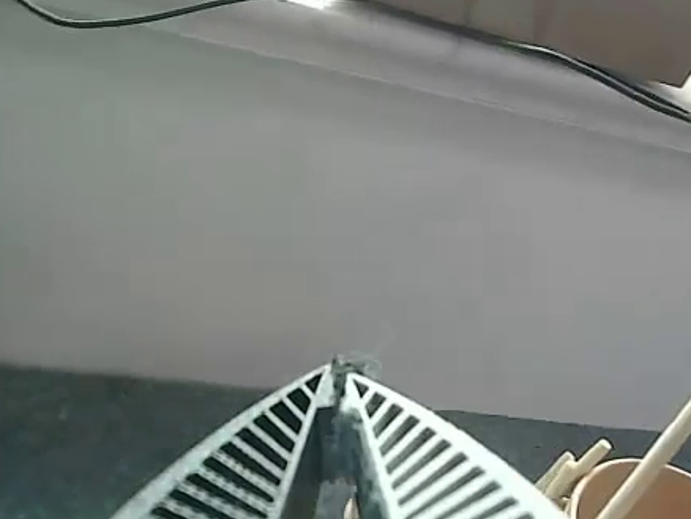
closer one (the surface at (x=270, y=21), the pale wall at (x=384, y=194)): The surface at (x=270, y=21)
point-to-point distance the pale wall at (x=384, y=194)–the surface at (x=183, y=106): 11.8 cm
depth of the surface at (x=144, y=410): 45.8 cm
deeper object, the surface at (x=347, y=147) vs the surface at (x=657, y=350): The surface at (x=657, y=350)
